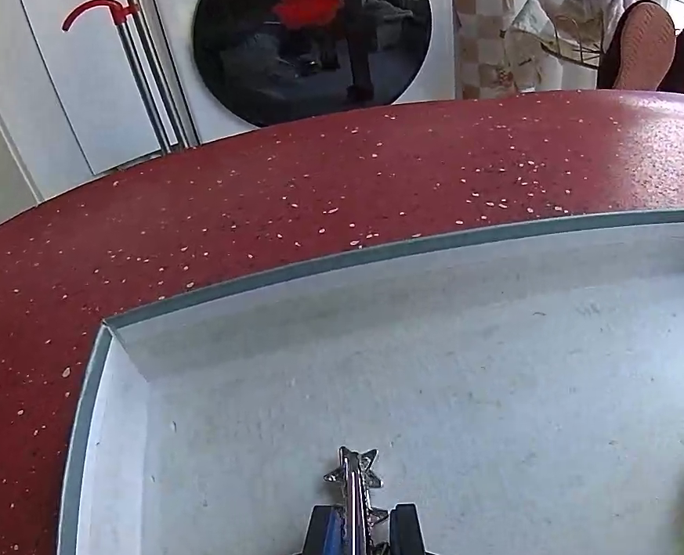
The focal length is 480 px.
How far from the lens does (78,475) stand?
0.11m

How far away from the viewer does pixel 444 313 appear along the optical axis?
0.17 metres

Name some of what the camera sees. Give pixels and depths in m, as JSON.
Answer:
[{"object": "red speckled table", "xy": [284, 190], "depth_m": 0.269}, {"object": "shallow grey-white tray", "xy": [519, 362], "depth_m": 0.154}, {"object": "silver star-tipped hair clip", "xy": [358, 488], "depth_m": 0.124}]

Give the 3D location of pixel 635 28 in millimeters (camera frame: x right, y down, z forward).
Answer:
(434, -425, 586)

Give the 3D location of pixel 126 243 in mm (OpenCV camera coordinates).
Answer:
(-123, -25, 261)

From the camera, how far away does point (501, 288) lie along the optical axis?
17.1cm

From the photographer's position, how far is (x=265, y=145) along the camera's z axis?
32.1 centimetres

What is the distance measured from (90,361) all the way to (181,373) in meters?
0.04

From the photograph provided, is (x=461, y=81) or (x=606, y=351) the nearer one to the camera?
(x=606, y=351)

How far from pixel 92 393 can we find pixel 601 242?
0.18 metres

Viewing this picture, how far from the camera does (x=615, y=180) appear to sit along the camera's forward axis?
0.802 feet

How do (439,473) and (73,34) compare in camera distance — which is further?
(73,34)

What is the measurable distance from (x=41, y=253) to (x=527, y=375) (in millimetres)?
299

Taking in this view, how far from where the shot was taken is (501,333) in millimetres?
164

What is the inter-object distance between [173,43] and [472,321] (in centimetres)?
96.5

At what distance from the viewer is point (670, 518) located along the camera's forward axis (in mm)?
103

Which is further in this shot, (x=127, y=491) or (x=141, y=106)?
(x=141, y=106)

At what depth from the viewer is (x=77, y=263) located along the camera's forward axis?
0.26m
